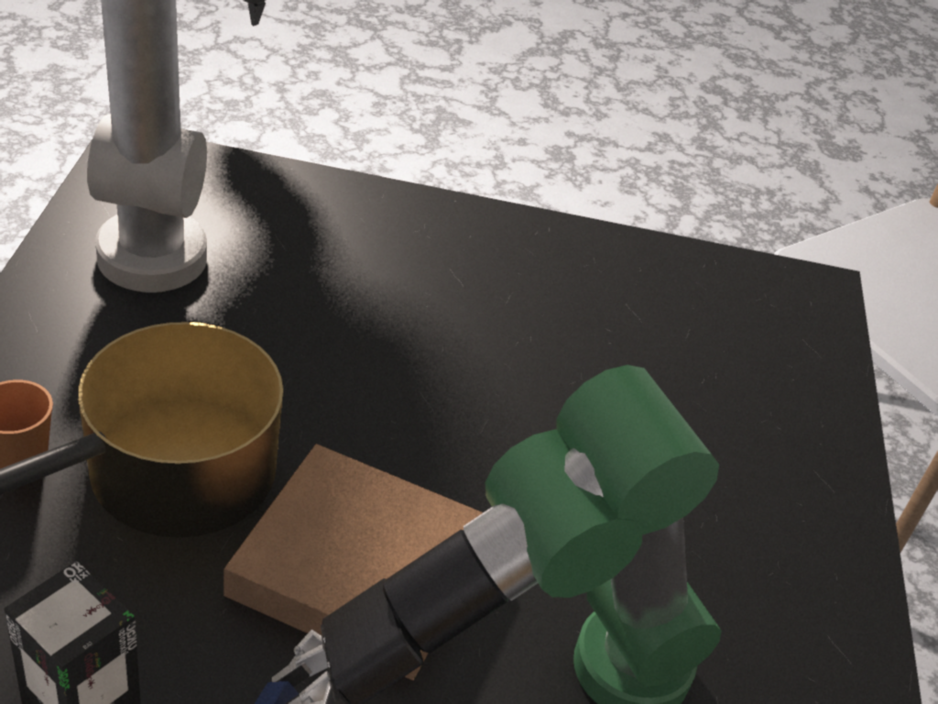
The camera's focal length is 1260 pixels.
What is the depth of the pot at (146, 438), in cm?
132.7
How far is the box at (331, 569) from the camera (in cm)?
132.3
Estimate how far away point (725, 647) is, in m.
1.265
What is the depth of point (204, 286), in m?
1.557
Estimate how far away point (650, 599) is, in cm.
107.9
